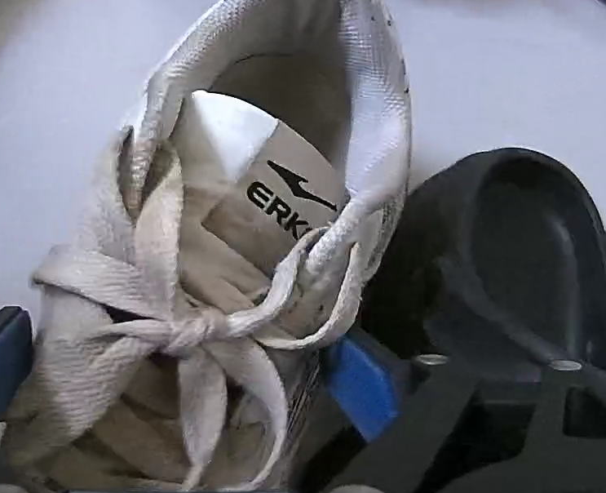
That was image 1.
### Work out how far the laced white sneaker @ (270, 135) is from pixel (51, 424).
A string stretched from the laced white sneaker @ (270, 135) to pixel (51, 424) would measure 3.2 in.

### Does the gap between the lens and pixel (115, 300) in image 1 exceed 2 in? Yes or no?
Yes.

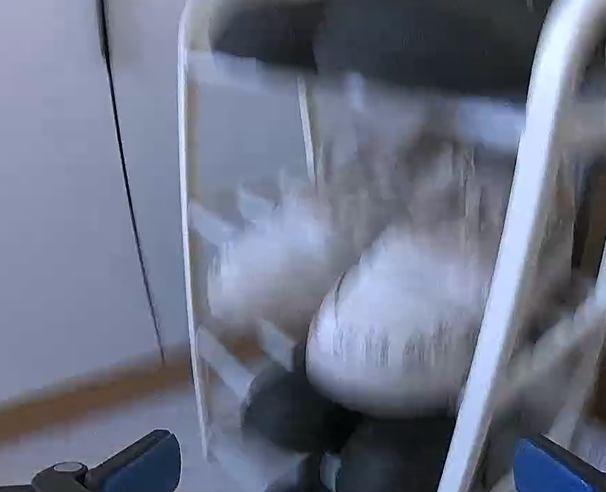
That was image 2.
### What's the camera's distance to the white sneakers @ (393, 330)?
The white sneakers @ (393, 330) has a depth from the camera of 10.4 in.

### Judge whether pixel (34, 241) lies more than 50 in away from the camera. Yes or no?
No.

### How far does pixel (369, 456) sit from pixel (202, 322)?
Going straight from pixel (202, 322) to pixel (369, 456) covers 11.7 in.

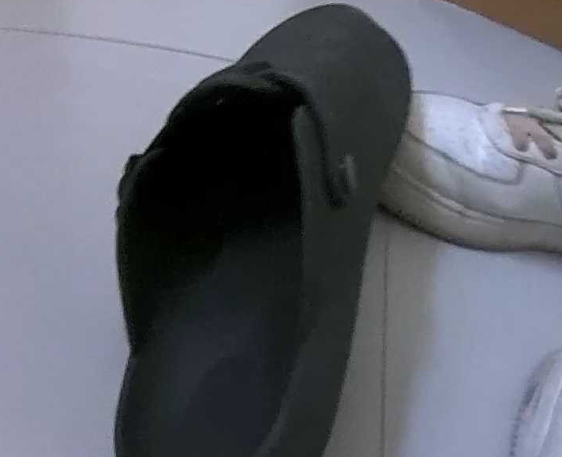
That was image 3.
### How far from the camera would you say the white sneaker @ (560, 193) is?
The camera is separated from the white sneaker @ (560, 193) by 11.7 in.

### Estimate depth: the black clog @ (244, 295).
The camera sees the black clog @ (244, 295) at a depth of 9.4 in.

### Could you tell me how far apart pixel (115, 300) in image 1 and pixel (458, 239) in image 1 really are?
The distance separating pixel (115, 300) in image 1 and pixel (458, 239) in image 1 is roughly 5.2 in.

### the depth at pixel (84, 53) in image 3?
The camera is separated from pixel (84, 53) in image 3 by 14.5 in.

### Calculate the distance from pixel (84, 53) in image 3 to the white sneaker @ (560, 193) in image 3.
The distance of pixel (84, 53) in image 3 from the white sneaker @ (560, 193) in image 3 is about 12.3 in.

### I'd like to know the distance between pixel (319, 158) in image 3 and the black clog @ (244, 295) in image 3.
The distance separating pixel (319, 158) in image 3 and the black clog @ (244, 295) in image 3 is roughly 2.9 in.

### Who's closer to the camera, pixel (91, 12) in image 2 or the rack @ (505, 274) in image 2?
Out of pixel (91, 12) in image 2 and the rack @ (505, 274) in image 2, closest to the camera is the rack @ (505, 274) in image 2.

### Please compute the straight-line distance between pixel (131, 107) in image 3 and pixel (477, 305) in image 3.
distance from pixel (131, 107) in image 3 to pixel (477, 305) in image 3 is roughly 9.2 in

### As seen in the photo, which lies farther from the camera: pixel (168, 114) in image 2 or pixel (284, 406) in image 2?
Of the pair pixel (168, 114) in image 2 and pixel (284, 406) in image 2, the one farther out is pixel (168, 114) in image 2.

